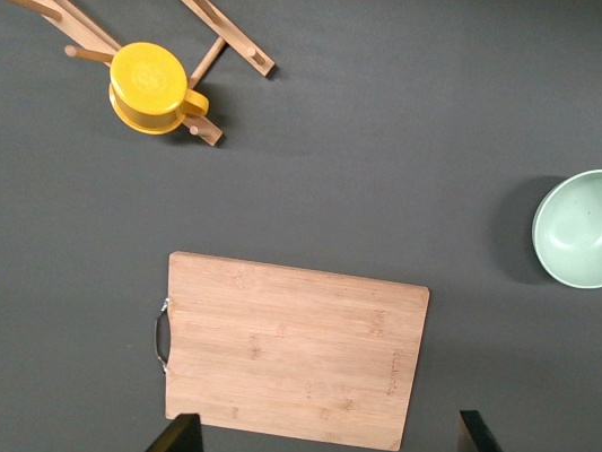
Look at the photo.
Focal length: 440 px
is the cutting board thinner than 20 cm across
No.
Looking at this photo, what's the depth of the cutting board? (in centimetres) Round it.
57 cm.
